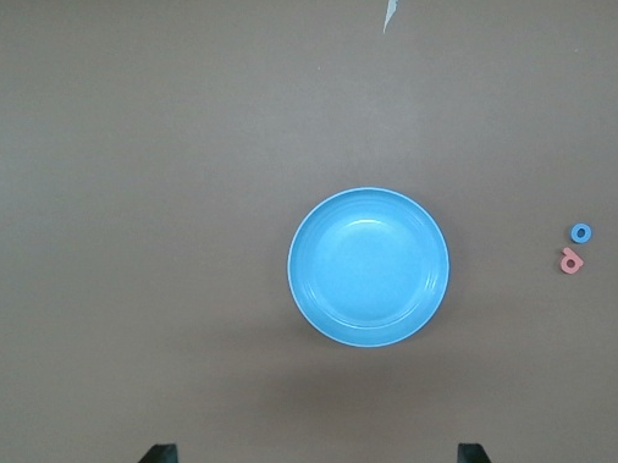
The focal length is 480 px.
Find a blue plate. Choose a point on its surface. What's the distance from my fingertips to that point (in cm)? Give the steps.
Where the fingertips would meet: at (319, 454), depth: about 16.4 cm
Blue plate: at (368, 257), depth: about 59.7 cm
Ahead = object depth - fingertip depth = 59.7 - 16.4 = 43.3 cm
Right of the fingertips: about 3.4 cm
Down from the fingertips: about -8.5 cm
Distance = sqrt(ahead^2 + right^2 + down^2) = sqrt(43.3^2 + 3.4^2 + (-8.5)^2) = 44.3 cm
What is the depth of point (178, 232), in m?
0.598
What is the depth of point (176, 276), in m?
0.607
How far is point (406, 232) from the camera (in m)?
0.592
